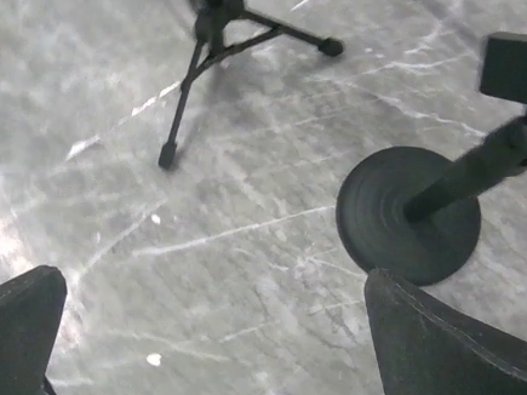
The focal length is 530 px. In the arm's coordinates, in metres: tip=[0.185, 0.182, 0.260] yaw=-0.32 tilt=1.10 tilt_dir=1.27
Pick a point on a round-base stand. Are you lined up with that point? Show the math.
Round-base stand: pixel (423, 248)
Spot straight below the gripper: (235, 314)
Offset right in the picture ≈ 0.140 m
Offset up in the picture ≈ 0.048 m
Picture right, in the arm's axes = (cos(yaw), sin(yaw)) = (cos(-0.32), sin(-0.32)) = (0.949, -0.315)
Picture up, in the arm's axes = (-sin(yaw), cos(yaw)) = (0.315, 0.949)
Move = offset right × picture right + offset up × picture up = 0.140 × (0.949, -0.315) + 0.048 × (0.315, 0.949) = (0.148, 0.001) m
New position = tip + move = (0.185, 0.182) + (0.148, 0.001) = (0.333, 0.183) m
Length of the move = √(0.148² + 0.001²) = 0.148 m
Lined up (within 0.02 m)? 0.148 ≥ 0.02, so no
